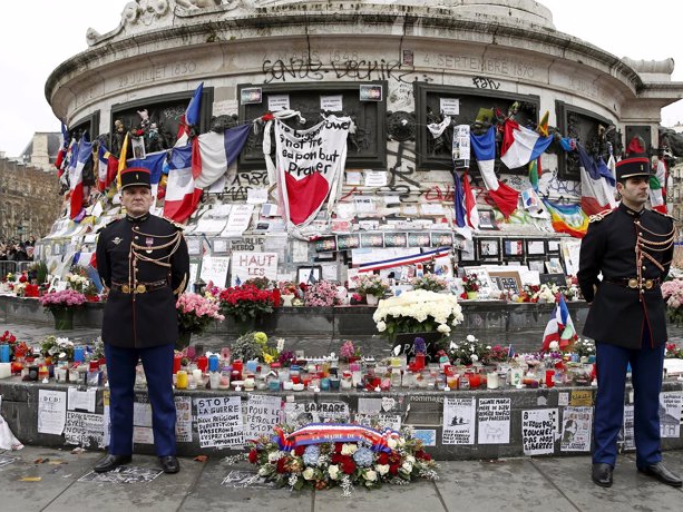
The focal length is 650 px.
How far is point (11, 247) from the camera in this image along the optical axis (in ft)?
88.9

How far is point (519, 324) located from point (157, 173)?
8811 millimetres

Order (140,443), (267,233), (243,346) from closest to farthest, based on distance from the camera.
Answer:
(140,443) < (243,346) < (267,233)

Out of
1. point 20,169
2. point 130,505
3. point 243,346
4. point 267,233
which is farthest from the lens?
point 20,169

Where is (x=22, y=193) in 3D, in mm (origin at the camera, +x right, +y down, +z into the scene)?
(-35456, -7005, 72907)

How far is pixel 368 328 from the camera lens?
36.0 ft

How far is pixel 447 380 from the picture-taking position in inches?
229

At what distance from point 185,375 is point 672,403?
447cm

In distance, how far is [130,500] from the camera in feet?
15.5

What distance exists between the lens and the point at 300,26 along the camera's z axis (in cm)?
1398

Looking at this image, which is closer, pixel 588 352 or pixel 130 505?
pixel 130 505

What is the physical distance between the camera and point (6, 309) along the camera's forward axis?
1455 centimetres

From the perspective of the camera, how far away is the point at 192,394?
19.0 ft

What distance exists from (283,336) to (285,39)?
692 cm

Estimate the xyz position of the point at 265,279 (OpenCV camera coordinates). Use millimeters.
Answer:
(-1322, 419, 11351)

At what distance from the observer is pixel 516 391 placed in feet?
18.6

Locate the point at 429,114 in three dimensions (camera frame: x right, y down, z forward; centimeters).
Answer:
(194, -312, 1420)

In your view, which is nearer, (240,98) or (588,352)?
(588,352)

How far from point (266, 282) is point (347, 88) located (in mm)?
5171

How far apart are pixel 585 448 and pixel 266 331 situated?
6.35 metres

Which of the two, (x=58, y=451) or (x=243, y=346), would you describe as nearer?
(x=58, y=451)

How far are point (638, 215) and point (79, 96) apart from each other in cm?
1697

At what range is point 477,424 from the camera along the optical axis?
220 inches
